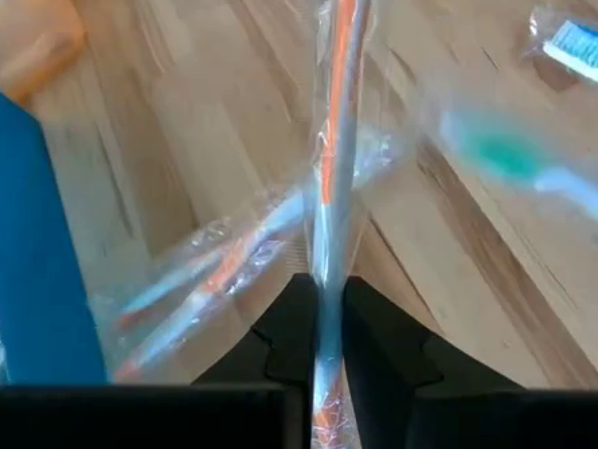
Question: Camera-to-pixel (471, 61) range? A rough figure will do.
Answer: Close to 9 inches.

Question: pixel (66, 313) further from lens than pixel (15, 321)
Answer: Yes

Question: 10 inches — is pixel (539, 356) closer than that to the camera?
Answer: Yes

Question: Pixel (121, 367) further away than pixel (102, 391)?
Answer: Yes

